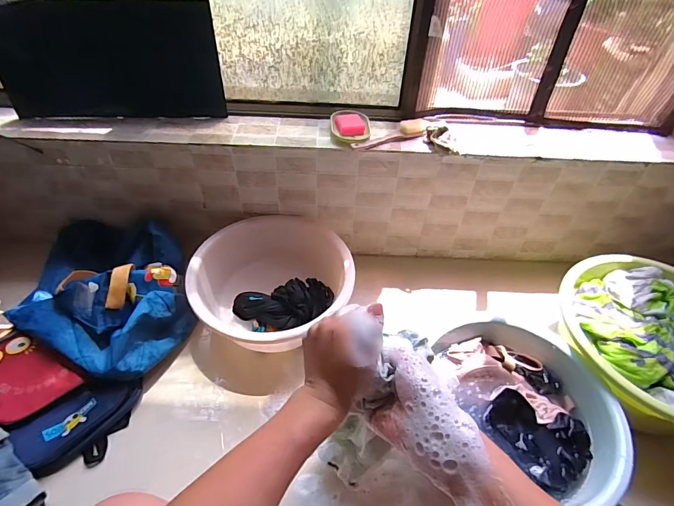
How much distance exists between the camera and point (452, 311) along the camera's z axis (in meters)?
1.044

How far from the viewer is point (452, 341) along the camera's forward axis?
33.17 inches

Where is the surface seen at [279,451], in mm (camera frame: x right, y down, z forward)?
(-48, 164, 316)

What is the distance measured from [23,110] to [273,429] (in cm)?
106.0

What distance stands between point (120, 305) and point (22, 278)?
561 mm

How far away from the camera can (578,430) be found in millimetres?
712

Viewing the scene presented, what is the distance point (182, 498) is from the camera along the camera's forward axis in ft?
0.931

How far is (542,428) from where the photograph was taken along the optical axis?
718 mm

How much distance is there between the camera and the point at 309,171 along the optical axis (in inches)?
37.05

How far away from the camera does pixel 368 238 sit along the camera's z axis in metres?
1.097

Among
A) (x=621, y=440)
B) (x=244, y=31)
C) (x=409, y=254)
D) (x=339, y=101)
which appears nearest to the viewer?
(x=621, y=440)

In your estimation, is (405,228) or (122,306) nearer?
(122,306)

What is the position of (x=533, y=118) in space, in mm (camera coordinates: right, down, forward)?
(497, -339, 966)

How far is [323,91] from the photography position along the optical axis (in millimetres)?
982

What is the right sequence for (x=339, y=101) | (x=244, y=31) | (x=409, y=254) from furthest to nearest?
(x=409, y=254)
(x=339, y=101)
(x=244, y=31)

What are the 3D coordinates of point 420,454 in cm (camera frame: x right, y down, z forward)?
(7.3, 17.6, 33.3)

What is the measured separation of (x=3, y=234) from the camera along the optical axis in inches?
43.29

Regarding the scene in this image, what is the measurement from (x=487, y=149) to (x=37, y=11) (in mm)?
1031

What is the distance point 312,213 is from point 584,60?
3.548 feet

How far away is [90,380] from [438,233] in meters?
0.912

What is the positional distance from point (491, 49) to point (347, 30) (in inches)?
40.44

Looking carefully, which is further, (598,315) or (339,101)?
(339,101)
